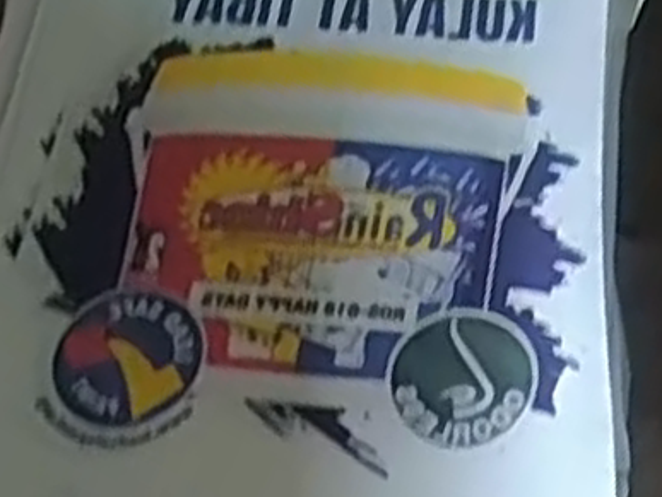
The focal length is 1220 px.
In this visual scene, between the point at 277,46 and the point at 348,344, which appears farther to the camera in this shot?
the point at 277,46

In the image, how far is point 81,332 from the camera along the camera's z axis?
0.647 m

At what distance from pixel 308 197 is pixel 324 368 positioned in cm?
10.2

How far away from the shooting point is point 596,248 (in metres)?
0.617

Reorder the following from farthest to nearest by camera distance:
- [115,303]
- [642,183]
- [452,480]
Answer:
[642,183]
[115,303]
[452,480]

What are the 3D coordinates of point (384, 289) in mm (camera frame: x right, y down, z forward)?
(28, 21, 633)

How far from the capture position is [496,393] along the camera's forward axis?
597 mm

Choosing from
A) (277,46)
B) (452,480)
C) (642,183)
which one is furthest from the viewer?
(642,183)

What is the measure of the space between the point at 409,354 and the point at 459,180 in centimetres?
10.8

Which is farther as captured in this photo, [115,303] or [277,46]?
[277,46]

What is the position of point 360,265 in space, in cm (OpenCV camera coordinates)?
(1.6, 0.9, 64.1)

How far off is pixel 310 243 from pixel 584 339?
15.5 cm

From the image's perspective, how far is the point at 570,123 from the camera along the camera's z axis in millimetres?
662

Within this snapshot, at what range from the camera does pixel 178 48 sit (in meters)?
0.729

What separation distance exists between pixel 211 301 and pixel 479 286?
138mm

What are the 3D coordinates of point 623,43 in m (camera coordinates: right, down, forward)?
(0.170, -0.120, 0.698)

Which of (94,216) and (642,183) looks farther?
(642,183)

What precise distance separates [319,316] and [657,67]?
891 mm

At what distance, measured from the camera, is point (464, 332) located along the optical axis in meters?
0.618

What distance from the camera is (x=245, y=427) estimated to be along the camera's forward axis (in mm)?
600

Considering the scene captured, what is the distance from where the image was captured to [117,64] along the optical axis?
724 millimetres

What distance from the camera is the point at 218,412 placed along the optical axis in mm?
606

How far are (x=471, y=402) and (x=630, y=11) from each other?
266 mm
